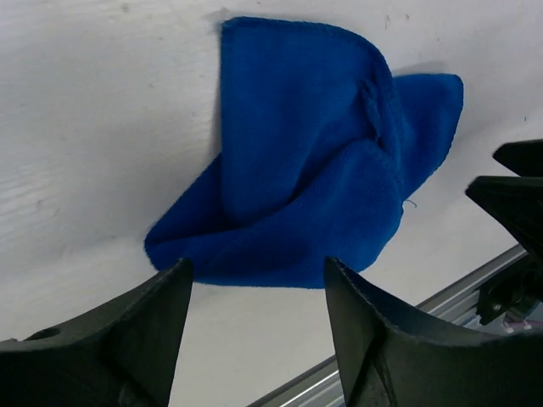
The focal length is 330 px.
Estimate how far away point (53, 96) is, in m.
0.135
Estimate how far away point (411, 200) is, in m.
0.265
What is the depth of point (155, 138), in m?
0.160
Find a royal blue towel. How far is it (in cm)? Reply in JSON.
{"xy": [331, 140], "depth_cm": 18.4}
